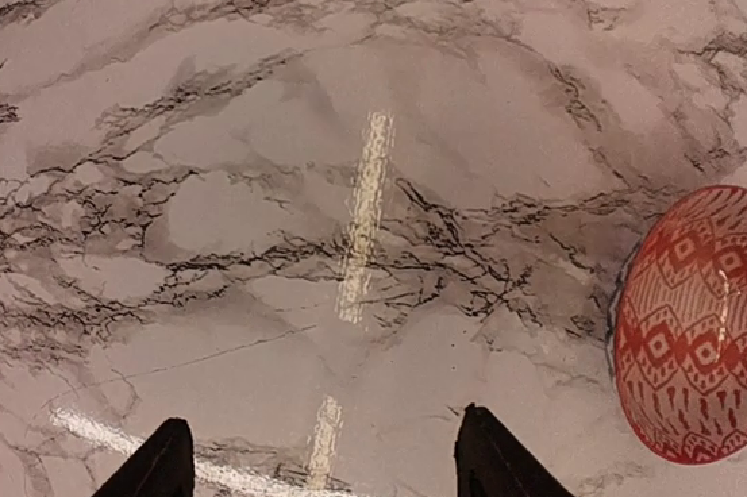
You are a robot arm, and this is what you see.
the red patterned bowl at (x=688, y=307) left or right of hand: right
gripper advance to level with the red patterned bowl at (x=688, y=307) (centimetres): 2.1
